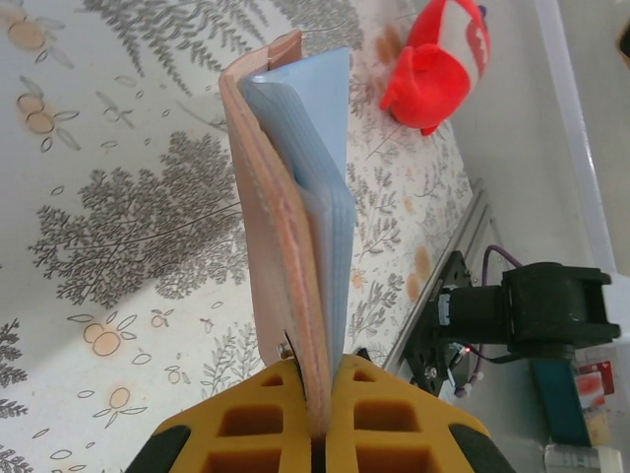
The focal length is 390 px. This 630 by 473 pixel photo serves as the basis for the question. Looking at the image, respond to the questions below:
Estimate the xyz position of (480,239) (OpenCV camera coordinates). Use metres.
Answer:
(0.273, 0.005, 0.619)

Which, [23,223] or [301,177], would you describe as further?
[23,223]

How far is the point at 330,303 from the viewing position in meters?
0.070

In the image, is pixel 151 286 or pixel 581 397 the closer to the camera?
pixel 151 286

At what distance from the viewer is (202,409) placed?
0.069 meters

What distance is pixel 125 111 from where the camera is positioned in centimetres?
18.8

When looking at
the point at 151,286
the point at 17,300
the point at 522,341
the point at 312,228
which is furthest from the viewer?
the point at 522,341

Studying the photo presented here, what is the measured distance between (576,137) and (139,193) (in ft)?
2.144

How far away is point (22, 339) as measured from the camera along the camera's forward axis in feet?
0.469

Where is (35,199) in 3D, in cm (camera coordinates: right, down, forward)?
(-11.0, -1.5, 15.3)

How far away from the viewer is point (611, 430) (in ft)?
2.527

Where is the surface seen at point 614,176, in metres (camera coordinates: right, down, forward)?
(0.469, -0.092, 0.592)

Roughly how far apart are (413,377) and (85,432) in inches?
11.72

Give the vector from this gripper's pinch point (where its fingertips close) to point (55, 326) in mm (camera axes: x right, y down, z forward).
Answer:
(-103, 1, 58)

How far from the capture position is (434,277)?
0.450 meters

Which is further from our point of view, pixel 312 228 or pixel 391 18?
pixel 391 18

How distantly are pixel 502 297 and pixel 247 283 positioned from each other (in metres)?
0.274

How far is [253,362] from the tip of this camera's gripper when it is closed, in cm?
14.3

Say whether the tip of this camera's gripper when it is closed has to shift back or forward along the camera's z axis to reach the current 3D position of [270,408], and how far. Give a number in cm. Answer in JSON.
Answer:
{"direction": "back", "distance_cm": 2.3}

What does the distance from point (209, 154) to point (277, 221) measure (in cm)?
17.4

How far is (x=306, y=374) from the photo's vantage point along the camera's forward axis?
0.065 metres

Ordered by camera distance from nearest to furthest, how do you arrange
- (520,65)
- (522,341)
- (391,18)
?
(522,341) → (391,18) → (520,65)

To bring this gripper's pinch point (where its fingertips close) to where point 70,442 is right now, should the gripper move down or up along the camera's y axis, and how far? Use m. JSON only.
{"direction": "down", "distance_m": 0.046}

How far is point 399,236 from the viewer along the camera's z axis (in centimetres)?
39.5

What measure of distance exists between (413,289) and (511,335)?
0.099m

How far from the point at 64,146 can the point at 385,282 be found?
273 mm

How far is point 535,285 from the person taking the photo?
1.159 ft
